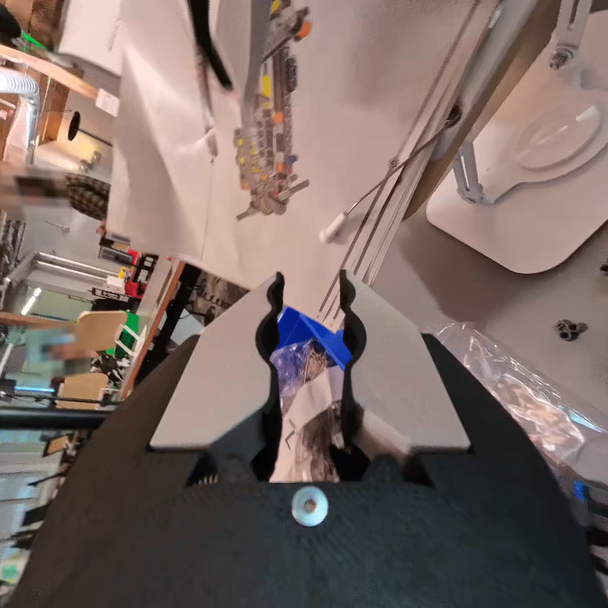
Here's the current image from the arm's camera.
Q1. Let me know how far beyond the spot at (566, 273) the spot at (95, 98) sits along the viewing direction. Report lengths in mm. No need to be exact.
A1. Approximately 4592 mm.

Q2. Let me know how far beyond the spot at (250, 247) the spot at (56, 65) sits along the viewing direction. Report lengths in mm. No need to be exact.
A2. Approximately 3799 mm.

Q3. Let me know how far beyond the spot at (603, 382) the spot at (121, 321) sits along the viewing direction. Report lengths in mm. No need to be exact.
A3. Approximately 1600 mm.

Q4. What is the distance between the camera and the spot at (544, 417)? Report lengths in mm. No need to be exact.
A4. Approximately 217 mm.

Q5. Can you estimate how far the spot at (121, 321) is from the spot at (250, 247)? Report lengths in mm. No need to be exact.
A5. Approximately 1912 mm.

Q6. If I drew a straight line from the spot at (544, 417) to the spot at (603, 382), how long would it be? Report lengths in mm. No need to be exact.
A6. Approximately 46 mm.

